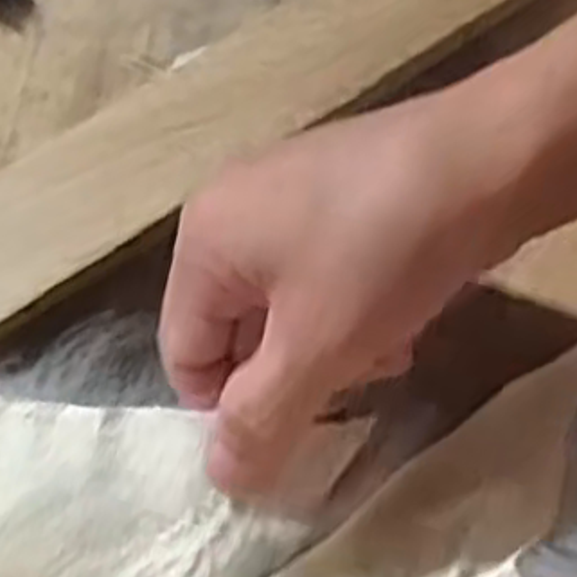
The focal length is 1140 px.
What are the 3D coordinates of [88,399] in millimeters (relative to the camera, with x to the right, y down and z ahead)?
(-56, 31, 323)

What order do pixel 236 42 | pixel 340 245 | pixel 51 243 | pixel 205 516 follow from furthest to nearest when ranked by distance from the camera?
1. pixel 236 42
2. pixel 51 243
3. pixel 205 516
4. pixel 340 245

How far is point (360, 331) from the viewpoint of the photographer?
0.257 metres

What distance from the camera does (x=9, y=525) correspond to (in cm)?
30.3

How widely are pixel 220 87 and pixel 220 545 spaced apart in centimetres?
14.3

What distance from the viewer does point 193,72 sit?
35.8 centimetres

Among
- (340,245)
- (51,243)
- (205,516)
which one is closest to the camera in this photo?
(340,245)

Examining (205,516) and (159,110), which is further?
(159,110)

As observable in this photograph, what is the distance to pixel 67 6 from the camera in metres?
0.404

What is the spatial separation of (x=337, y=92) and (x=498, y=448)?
0.122 m

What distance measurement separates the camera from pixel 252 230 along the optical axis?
0.263 m

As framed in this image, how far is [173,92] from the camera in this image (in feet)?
1.162

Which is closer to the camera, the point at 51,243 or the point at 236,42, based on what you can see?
the point at 51,243

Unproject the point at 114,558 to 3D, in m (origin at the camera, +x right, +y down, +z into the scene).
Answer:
(-0.046, 0.070, 0.300)

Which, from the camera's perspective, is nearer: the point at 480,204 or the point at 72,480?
the point at 480,204

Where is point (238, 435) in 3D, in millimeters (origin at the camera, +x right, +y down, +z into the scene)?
(-12, 35, 273)

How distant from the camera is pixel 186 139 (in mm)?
346

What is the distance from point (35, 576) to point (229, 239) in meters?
0.105

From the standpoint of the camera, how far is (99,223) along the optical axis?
0.334m

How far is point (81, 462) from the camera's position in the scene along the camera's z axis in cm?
30.6

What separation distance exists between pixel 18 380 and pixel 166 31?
0.463 ft

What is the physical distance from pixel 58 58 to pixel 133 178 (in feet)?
0.248

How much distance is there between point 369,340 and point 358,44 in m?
0.138
